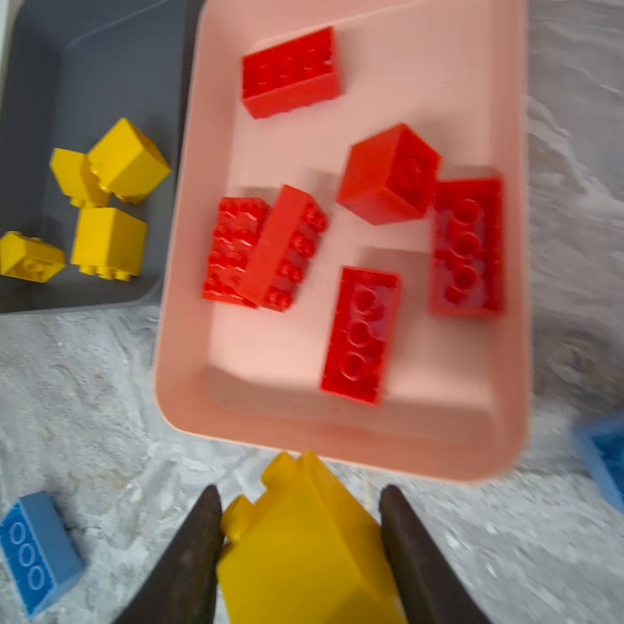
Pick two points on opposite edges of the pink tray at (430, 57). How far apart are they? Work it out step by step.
Physical size ≈ 18.5 cm
Edges: (172, 240), (525, 240)
Size in the image = 525 − 172 = 353 px
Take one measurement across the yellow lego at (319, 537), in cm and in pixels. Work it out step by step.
Physical size ≈ 3.6 cm
Edges: (228, 537), (380, 537)
Size in the image = 380 − 228 = 152 px
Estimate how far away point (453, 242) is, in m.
0.173
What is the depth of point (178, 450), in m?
0.234
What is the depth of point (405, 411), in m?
0.188
